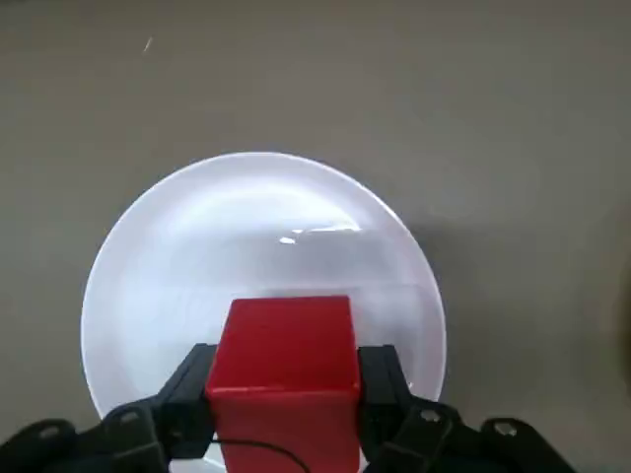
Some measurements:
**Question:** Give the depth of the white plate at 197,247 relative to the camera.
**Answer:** about 203 millimeters

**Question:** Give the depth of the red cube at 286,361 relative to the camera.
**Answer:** about 123 millimeters

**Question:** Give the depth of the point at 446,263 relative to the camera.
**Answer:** about 196 millimeters

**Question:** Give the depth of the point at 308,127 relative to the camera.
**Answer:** about 203 millimeters

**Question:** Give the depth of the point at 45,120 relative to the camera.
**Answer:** about 218 millimeters

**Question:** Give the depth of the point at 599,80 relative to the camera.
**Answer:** about 188 millimeters

